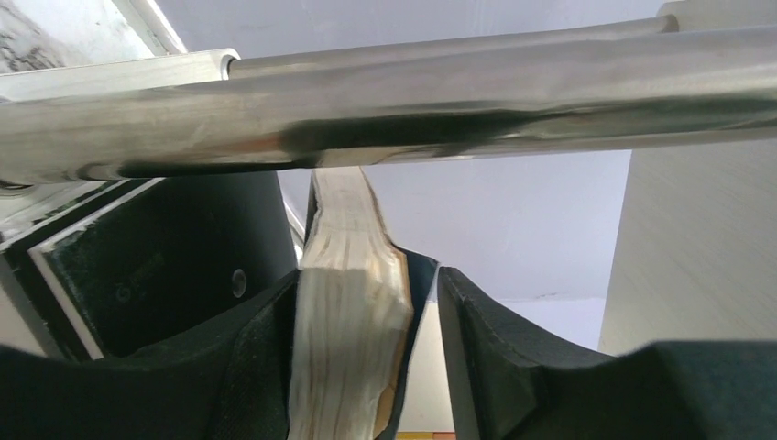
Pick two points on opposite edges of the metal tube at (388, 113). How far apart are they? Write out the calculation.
Actual span ≈ 2.4 cm
Edges: (385, 64), (392, 162)
Span in the image = √((392 − 385)² + (162 − 64)²) = 98 px
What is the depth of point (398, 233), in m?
0.61
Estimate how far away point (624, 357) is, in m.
0.04
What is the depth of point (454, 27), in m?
0.30
